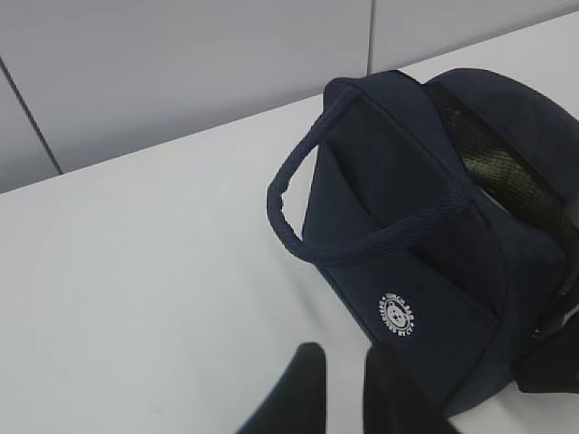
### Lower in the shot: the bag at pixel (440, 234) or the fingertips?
In the shot, the fingertips appear lower than the bag at pixel (440, 234).

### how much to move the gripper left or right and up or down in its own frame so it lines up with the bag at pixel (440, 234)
Shift 0.056 meters to the right and 0.031 meters down.

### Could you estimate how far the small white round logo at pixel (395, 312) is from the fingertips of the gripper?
The gap is 0.248 meters.

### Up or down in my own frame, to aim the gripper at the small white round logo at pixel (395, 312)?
It's down in the gripper's frame.

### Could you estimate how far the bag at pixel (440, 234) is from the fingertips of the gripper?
The gap is 0.192 meters.

